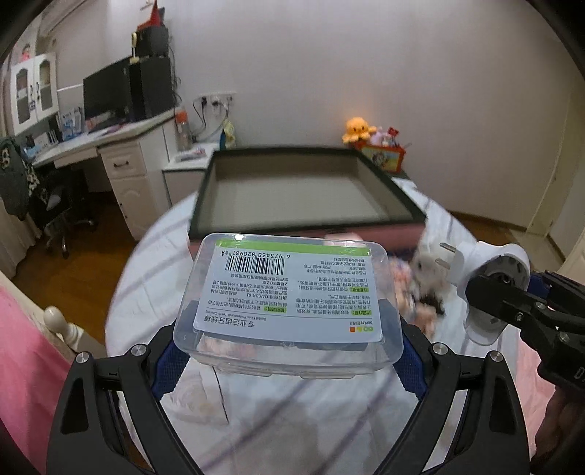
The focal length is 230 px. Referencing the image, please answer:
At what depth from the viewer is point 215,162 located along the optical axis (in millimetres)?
374

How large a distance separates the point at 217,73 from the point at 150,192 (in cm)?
82.0

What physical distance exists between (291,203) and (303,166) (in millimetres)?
114

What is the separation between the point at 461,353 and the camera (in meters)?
0.160

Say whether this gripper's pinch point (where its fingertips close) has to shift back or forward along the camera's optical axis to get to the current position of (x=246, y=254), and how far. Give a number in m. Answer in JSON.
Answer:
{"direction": "back", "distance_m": 0.034}

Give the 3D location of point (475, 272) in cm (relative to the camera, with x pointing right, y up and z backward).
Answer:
(10.3, -1.8, -9.1)

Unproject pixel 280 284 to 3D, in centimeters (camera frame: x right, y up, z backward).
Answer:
(-0.3, -1.7, -8.8)

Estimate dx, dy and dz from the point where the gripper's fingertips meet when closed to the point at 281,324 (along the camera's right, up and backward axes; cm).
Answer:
(-0.2, 0.4, 5.3)

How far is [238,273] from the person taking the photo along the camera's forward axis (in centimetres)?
9.0

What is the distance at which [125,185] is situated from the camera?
97.4 centimetres

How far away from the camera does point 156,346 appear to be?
2.77 inches

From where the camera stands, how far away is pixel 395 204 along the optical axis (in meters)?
0.307

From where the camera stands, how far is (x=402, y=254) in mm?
259

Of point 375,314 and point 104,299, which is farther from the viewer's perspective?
point 104,299

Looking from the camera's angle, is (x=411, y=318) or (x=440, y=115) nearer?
(x=411, y=318)

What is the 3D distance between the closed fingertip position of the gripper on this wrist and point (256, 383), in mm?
85

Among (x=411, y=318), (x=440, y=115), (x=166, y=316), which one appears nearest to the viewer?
(x=411, y=318)

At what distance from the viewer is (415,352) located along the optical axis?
0.067 m

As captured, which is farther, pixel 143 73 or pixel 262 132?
pixel 262 132

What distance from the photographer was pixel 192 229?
0.692ft

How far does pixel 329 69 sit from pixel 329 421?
1471 millimetres

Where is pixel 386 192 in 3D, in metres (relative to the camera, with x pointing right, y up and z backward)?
(0.158, 0.076, -0.328)

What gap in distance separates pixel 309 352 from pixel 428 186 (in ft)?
6.096

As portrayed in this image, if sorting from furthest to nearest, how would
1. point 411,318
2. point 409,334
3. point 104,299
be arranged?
1. point 104,299
2. point 411,318
3. point 409,334

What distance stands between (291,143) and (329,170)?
3.487 ft

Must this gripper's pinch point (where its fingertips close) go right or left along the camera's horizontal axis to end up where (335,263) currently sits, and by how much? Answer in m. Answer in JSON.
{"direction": "right", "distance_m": 0.021}

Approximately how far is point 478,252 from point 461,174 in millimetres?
1926
